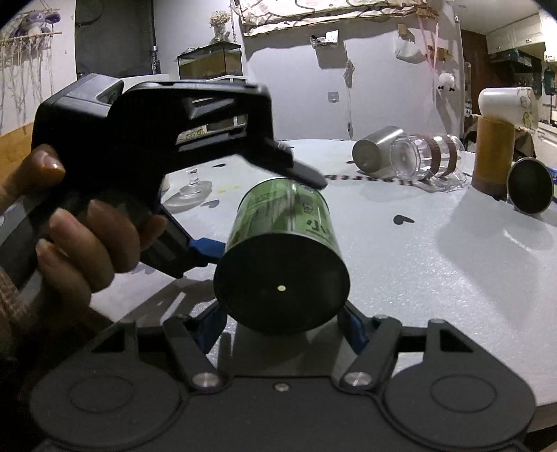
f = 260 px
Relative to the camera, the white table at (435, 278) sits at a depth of 175 mm.
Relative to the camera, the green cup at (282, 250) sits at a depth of 100 mm.
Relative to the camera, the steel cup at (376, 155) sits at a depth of 369 mm.
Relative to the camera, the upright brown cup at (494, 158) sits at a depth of 275 mm.
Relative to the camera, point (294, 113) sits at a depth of 1203 mm.
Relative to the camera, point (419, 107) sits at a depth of 968 mm.
